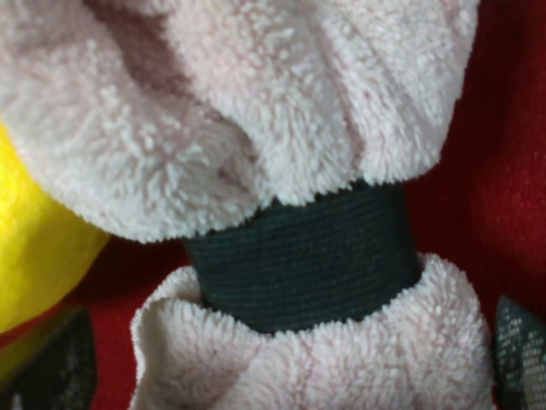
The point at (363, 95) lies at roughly 4 in from the camera.
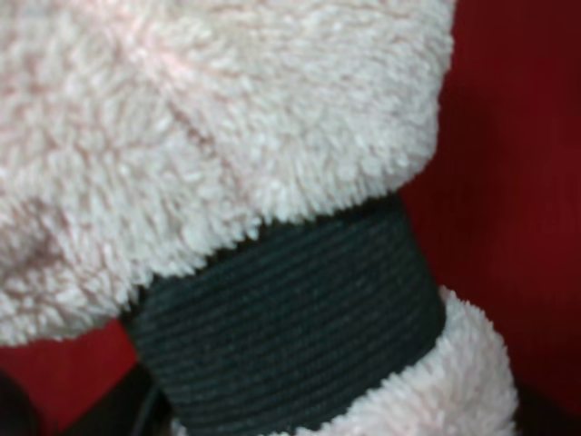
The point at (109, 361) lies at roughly 11 in from the camera.
